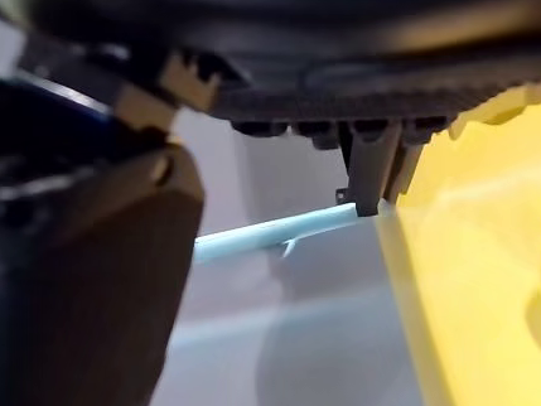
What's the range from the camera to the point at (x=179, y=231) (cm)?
about 6.8 centimetres

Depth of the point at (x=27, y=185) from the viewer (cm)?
about 4.4 centimetres

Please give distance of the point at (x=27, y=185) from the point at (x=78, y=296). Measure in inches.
about 0.7 inches

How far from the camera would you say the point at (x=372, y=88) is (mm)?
about 61 millimetres

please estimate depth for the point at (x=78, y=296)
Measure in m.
about 0.054 metres

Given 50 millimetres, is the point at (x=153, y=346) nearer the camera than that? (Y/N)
N

